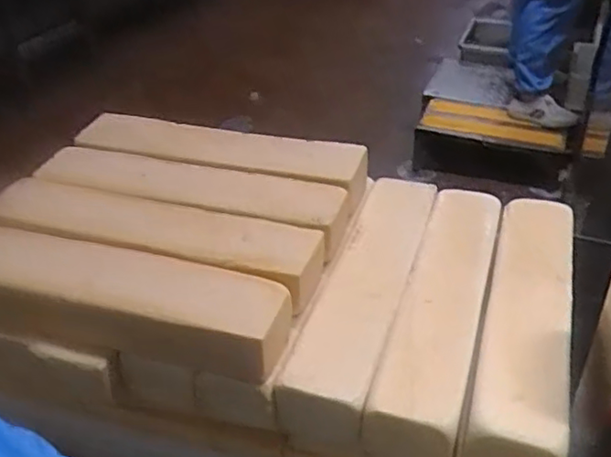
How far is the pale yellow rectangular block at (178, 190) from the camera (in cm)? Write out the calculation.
Edge pixels: (57, 151), (342, 232)
Real size ≈ 33.5 cm
Size in the image = √((342 - 57)² + (232 - 151)²) = 296 px
Focal length ≈ 640 px
Distance from the camera = focal length × real size / size in the image = 640 × 33.5 / 296 = 72.4 cm
